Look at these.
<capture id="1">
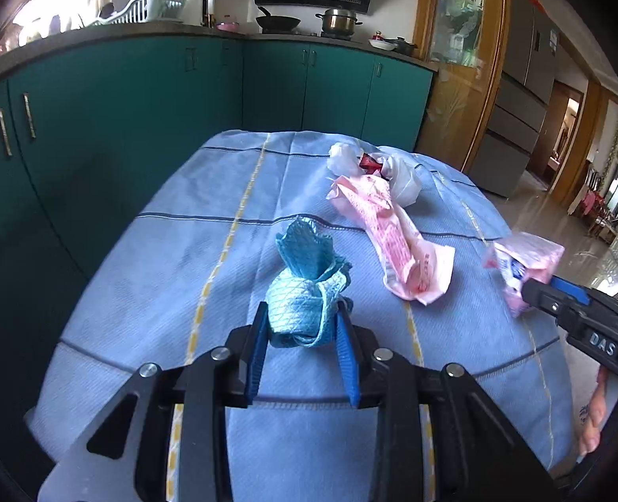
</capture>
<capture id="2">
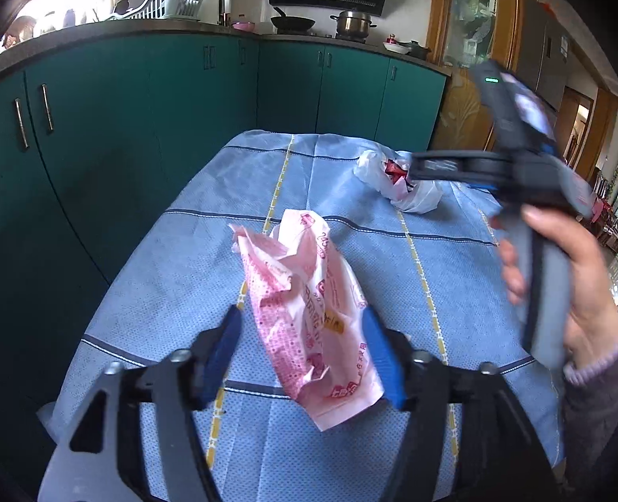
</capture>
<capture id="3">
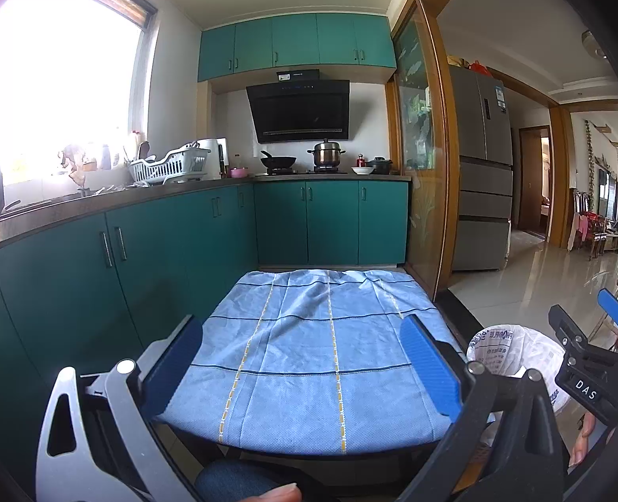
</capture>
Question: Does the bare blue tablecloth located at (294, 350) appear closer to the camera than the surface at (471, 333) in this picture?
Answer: Yes.

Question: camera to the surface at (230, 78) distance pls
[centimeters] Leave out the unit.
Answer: 176.9

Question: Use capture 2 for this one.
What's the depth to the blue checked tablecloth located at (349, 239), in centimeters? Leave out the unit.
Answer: 23.8

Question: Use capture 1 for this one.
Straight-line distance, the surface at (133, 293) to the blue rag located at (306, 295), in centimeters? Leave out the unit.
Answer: 14.9

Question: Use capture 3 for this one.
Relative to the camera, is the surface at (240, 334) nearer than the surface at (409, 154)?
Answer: Yes.

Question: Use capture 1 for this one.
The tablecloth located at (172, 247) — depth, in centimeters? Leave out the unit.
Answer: 19.9

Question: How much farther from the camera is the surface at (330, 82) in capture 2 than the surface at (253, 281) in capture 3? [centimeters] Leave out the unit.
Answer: 60.9

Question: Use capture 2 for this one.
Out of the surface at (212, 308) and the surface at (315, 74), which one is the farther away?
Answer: surface at (315, 74)

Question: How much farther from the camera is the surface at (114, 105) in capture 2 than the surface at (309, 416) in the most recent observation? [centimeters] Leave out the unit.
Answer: 7.0

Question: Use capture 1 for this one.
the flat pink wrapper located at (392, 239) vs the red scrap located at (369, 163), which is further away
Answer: red scrap

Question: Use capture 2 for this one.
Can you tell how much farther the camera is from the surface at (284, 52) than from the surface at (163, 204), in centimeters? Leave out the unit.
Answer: 49.4

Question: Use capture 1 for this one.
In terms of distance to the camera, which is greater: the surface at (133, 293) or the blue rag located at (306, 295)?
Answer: surface at (133, 293)

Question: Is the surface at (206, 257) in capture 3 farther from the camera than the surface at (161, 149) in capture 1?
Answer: Yes.

